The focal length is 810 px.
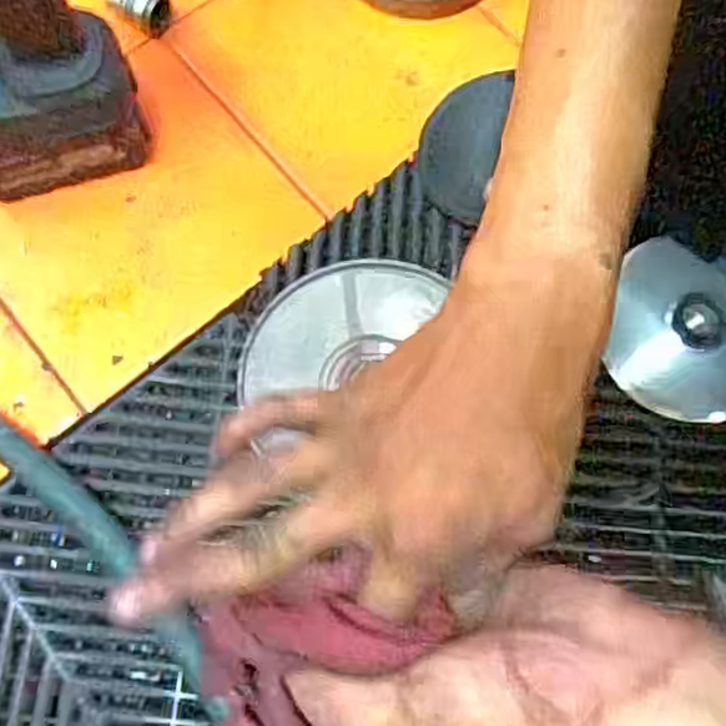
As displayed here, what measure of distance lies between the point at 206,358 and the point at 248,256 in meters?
0.075

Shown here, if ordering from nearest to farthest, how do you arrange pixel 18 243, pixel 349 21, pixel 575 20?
1. pixel 575 20
2. pixel 18 243
3. pixel 349 21

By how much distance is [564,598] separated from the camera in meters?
0.288

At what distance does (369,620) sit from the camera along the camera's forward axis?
11.16 inches

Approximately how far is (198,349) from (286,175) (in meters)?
0.138

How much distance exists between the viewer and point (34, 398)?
0.504m

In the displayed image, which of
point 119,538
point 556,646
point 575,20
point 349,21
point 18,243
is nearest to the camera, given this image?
point 556,646

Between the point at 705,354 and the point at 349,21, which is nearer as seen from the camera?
the point at 705,354

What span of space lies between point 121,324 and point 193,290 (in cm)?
5.1

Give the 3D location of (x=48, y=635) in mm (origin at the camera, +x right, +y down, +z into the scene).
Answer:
(-181, 154, 475)

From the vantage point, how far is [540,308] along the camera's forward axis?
11.20 inches

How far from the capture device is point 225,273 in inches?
20.88

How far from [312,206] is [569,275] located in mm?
292

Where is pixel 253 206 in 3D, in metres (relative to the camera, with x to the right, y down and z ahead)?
(-0.075, -0.108, 0.542)

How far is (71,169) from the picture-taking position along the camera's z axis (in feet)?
1.679

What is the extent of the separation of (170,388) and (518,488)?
286mm

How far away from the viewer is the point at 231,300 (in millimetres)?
526

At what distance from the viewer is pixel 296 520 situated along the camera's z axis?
0.933 ft

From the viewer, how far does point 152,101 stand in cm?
55.0

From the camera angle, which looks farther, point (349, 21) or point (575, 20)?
point (349, 21)

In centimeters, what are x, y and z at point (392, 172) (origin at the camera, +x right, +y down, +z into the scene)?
(2.0, -13.1, 54.4)

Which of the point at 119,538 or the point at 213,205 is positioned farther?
the point at 213,205

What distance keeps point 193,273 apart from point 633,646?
357 millimetres
